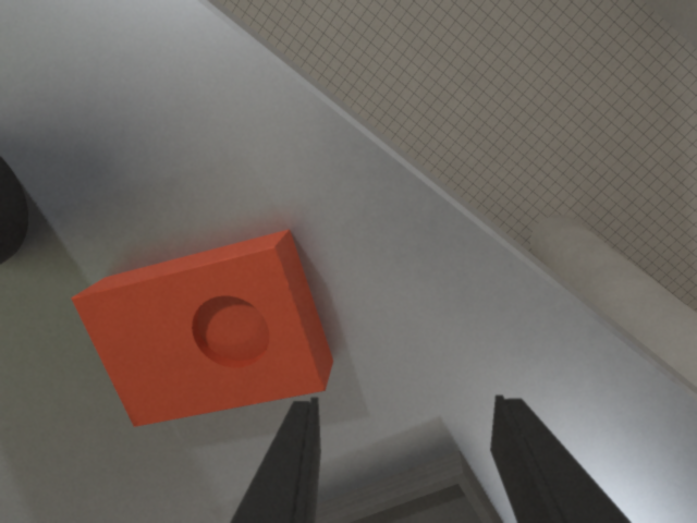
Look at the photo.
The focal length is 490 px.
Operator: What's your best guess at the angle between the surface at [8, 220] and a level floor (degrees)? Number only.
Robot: 82
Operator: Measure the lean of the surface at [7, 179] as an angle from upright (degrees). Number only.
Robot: 8
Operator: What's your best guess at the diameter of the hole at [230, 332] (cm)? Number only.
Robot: 3.2
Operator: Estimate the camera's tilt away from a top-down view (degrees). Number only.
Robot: 20
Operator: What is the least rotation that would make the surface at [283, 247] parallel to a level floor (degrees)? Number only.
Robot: 90
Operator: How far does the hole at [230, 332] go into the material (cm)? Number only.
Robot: 0.6
